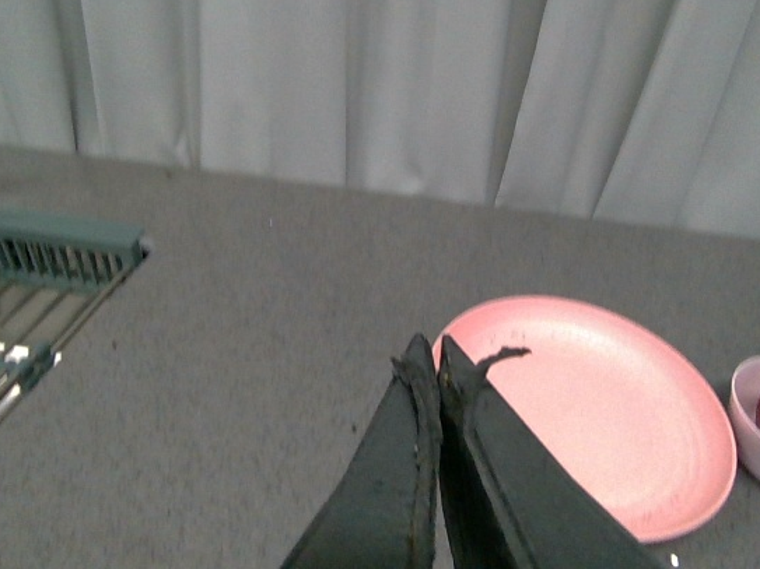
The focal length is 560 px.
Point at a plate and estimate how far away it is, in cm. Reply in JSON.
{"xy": [623, 411], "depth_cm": 44.6}
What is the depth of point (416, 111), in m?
0.696
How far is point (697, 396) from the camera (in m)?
0.438
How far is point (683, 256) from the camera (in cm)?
65.6
